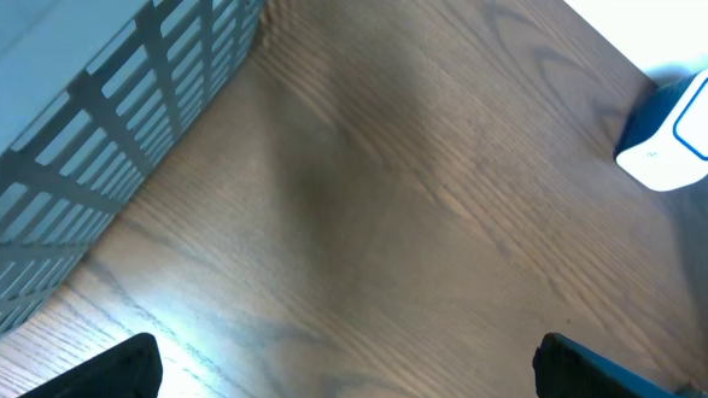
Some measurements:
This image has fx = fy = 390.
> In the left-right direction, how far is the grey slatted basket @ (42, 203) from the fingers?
14.3 centimeters left
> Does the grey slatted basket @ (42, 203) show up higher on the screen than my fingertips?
yes
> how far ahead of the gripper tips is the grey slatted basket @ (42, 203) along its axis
9.7 centimeters
